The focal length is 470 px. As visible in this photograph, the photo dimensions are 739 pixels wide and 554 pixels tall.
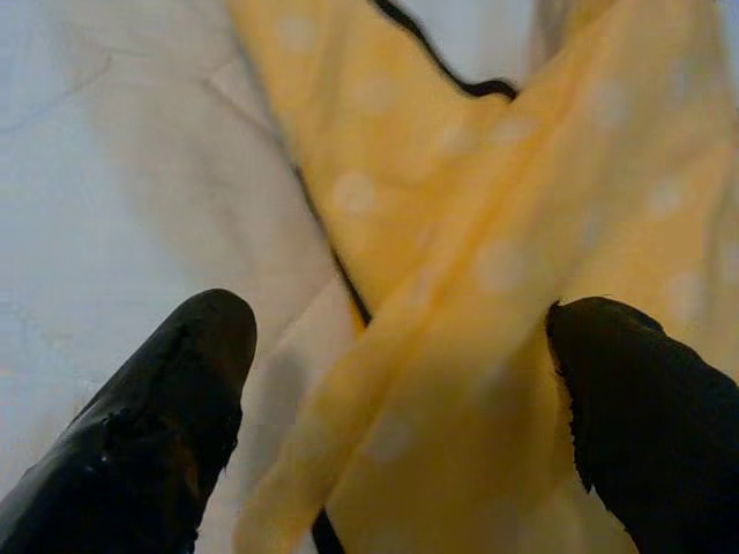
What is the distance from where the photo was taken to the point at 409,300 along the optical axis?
0.342 feet

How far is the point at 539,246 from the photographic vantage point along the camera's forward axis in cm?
10.0

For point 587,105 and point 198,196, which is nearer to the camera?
point 587,105

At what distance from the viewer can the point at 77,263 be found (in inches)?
6.07

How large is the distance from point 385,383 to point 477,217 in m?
0.042

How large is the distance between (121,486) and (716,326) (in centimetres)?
13.9

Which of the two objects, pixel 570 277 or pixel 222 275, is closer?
pixel 570 277

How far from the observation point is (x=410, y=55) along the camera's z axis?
0.521 feet

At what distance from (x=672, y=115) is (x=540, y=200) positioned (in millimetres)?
51

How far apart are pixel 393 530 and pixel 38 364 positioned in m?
0.117

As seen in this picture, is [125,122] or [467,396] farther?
[125,122]

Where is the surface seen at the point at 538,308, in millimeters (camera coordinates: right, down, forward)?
(36, 8, 98)

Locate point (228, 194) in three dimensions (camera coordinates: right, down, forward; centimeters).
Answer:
(-5.2, -2.9, 17.5)

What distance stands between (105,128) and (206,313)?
13.0 cm

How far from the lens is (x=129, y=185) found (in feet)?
0.556

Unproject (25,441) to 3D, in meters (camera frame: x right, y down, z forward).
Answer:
(-0.099, 0.049, 0.135)

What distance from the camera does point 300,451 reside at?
0.096 meters

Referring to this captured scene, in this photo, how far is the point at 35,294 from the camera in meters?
0.148

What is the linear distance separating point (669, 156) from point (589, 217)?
0.035 metres

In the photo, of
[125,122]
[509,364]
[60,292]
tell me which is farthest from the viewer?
[125,122]

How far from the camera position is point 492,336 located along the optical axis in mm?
98

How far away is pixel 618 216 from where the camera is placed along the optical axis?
109 mm

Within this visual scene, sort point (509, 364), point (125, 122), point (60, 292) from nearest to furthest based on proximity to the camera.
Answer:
point (509, 364) → point (60, 292) → point (125, 122)
